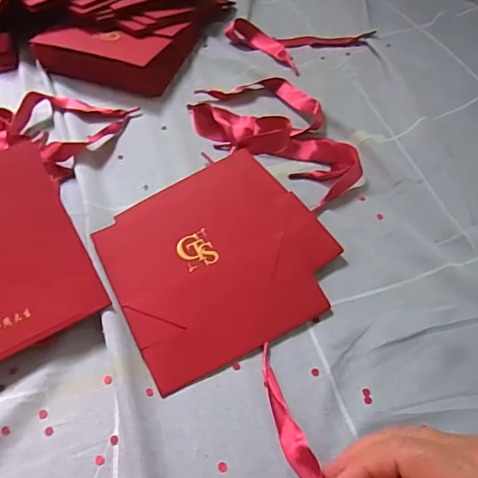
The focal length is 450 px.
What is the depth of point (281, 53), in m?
0.54
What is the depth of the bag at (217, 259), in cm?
36.1
